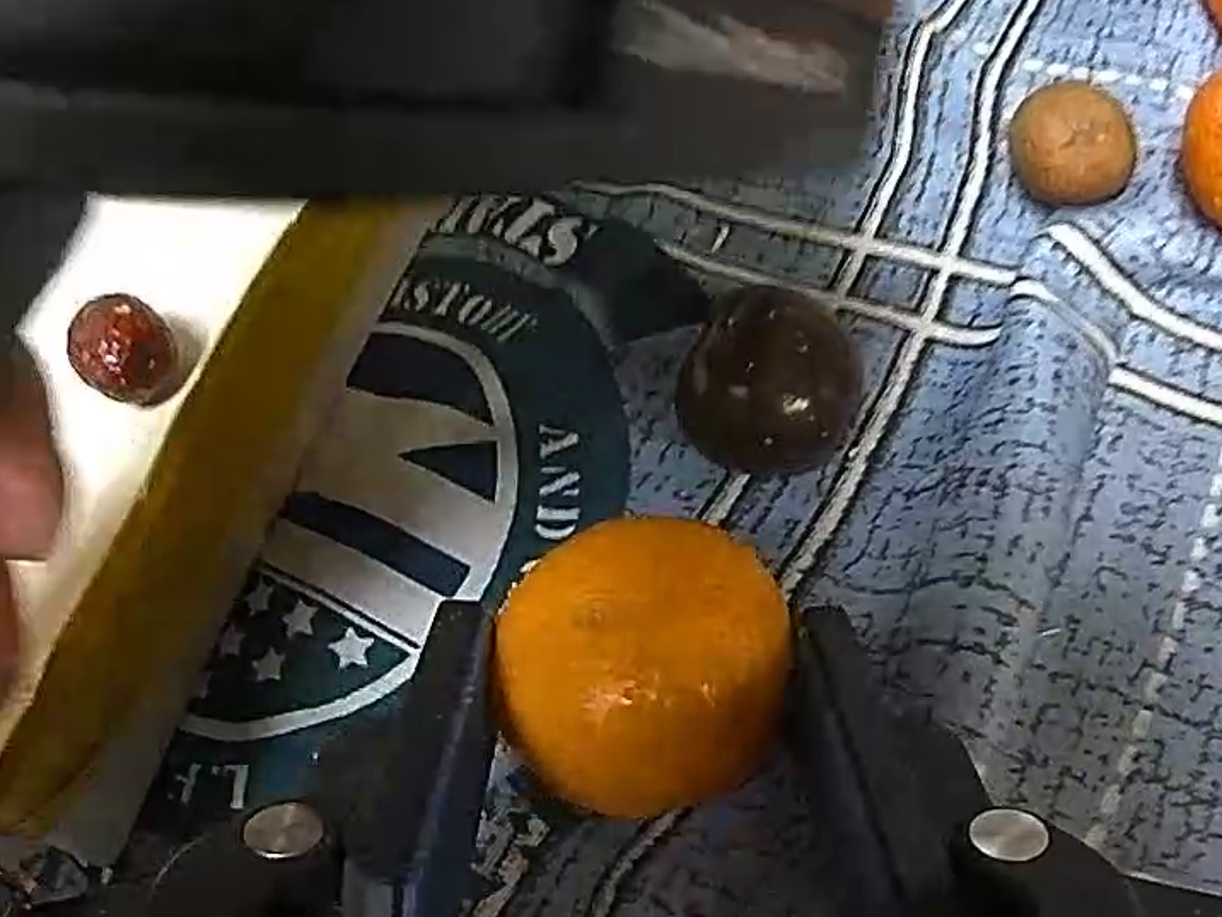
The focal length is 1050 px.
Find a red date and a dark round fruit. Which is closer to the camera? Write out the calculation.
Red date: at (123, 347), depth ≈ 18.1 cm
Dark round fruit: at (768, 378), depth ≈ 14.7 cm
Comparison: 14.7 < 18.1
Closer to the camera: dark round fruit
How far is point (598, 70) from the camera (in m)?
0.053
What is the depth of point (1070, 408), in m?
0.137
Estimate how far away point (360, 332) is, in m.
0.184
